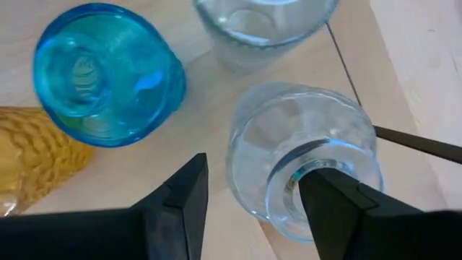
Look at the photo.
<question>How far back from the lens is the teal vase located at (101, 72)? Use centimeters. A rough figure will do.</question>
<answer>10 cm</answer>
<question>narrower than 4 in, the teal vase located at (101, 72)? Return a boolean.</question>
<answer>true</answer>
